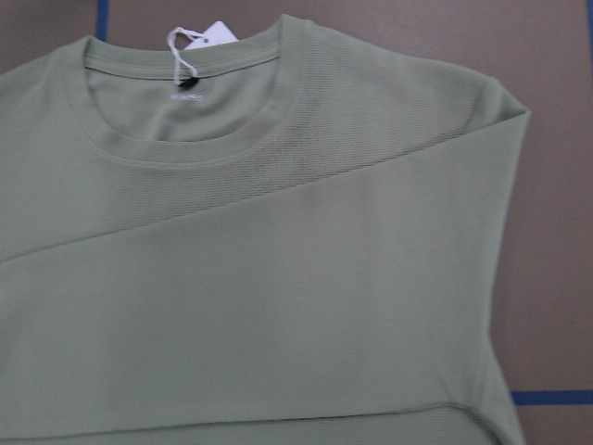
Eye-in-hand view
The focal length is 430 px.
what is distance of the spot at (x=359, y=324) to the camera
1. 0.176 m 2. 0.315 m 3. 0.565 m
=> 2.
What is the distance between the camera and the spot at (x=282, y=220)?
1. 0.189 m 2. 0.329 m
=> 2.
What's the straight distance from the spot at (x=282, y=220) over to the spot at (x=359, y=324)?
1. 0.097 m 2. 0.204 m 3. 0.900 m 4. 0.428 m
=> 1.
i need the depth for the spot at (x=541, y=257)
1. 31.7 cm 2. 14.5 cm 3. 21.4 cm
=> 1.
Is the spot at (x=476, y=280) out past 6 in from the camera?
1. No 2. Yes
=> 2.
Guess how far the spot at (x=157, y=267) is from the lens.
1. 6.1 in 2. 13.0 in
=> 2.
